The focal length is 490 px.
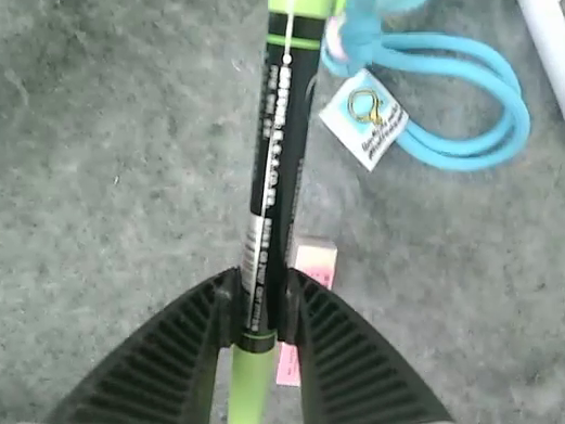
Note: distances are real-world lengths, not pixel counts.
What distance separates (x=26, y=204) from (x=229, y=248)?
0.080 m

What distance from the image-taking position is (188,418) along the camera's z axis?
85 millimetres

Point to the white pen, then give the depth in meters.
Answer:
[560,49], 0.188 meters

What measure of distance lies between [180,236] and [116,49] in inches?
2.96

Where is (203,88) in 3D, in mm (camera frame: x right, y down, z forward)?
(-30, -47, 188)

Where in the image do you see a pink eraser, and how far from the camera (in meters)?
(312, 258), 0.189 meters

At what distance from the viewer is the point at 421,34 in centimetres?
18.6

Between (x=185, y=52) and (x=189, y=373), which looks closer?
(x=189, y=373)

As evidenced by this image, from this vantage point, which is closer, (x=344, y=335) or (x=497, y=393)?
(x=344, y=335)

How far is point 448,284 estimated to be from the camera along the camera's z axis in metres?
0.210

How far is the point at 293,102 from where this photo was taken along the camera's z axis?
106 mm

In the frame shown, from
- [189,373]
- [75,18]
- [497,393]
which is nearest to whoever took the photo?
[189,373]

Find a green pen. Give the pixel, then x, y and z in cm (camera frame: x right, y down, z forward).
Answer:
(287, 153), at (0.1, -1.3, 11.1)

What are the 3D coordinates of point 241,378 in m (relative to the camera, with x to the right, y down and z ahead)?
(-0.011, 0.046, 0.137)

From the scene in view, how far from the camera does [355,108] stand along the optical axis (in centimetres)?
18.5

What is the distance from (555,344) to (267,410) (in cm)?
13.3

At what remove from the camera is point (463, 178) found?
20.1 centimetres

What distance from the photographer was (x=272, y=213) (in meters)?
0.117

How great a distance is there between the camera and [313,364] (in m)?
0.101

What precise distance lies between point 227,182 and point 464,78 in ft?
0.328
